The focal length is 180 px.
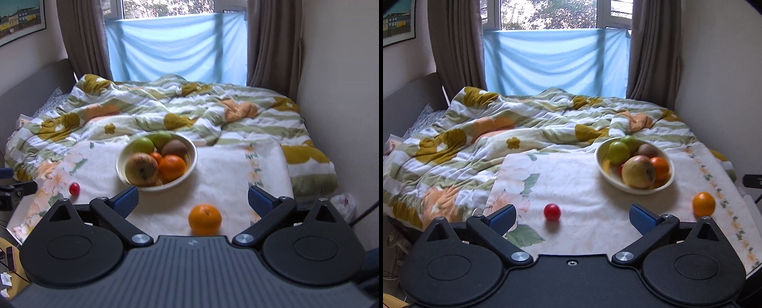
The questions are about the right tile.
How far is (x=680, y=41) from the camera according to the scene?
0.954 m

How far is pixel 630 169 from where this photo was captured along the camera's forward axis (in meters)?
0.318

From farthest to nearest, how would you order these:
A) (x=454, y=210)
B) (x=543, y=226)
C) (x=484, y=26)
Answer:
(x=484, y=26) → (x=454, y=210) → (x=543, y=226)

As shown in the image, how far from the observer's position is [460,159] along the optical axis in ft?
2.396

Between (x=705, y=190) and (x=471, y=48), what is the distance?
63.83 inches

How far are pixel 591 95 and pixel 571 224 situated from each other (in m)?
1.428

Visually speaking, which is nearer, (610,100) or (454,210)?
(454,210)

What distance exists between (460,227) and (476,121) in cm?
89.7

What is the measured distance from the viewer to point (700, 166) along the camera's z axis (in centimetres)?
41.9

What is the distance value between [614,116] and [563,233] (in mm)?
785

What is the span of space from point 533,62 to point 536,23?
0.364 meters

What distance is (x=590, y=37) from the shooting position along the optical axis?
1182 mm

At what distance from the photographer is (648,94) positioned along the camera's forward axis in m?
1.351

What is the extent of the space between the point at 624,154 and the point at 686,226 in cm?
31.2

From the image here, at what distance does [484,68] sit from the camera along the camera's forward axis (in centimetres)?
116.5

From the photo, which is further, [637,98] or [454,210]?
[637,98]

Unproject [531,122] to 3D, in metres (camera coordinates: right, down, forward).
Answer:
(-0.221, -0.231, 0.911)

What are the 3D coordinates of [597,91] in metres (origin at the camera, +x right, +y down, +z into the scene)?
(0.219, -0.673, 1.490)

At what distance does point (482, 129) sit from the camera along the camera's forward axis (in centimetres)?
82.1

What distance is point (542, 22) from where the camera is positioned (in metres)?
1.089

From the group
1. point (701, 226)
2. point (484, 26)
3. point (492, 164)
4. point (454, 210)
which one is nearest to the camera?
point (701, 226)

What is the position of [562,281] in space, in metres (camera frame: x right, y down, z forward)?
(-0.003, 0.038, 0.050)

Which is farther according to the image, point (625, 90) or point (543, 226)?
point (625, 90)
